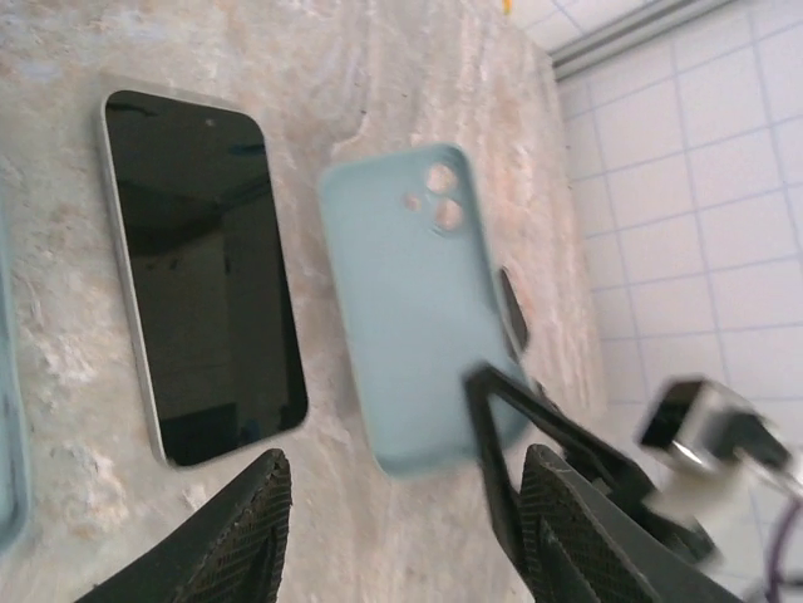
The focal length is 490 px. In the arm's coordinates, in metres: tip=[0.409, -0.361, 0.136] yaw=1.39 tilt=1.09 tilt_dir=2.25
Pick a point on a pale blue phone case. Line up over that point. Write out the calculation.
Pale blue phone case: at (420, 302)
Spot straight below the gripper: (127, 455)
Offset right in the image ≈ 0.102 m
Offset up in the image ≈ 0.067 m
Image right, in the arm's axes = (cos(yaw), sin(yaw)) = (cos(1.39), sin(1.39)) = (0.180, 0.984)
Image up, in the arm's axes = (-sin(yaw), cos(yaw)) = (-0.984, 0.180)
Move = offset right × image right + offset up × image up = 0.102 × (0.180, 0.984) + 0.067 × (-0.984, 0.180) = (-0.048, 0.112) m
Goal = tip + move = (0.409, -0.361) + (-0.048, 0.112) = (0.361, -0.249) m
Length of the move = √((-0.048)² + 0.112²) = 0.122 m
Already lined up (within 0.02 m)? 0.122 ≥ 0.02, so no
